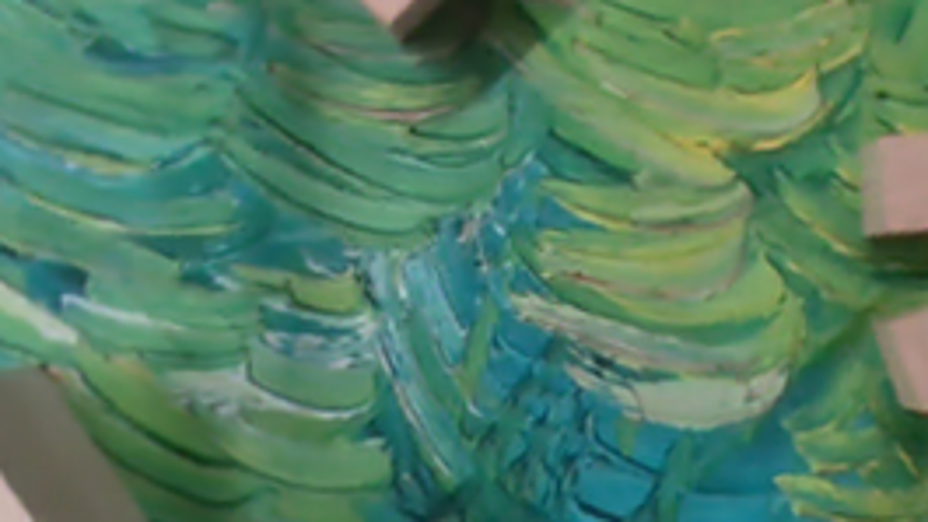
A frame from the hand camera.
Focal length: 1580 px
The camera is 33.7 centimeters above the table.
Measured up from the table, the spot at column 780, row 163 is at 0.0 centimeters.
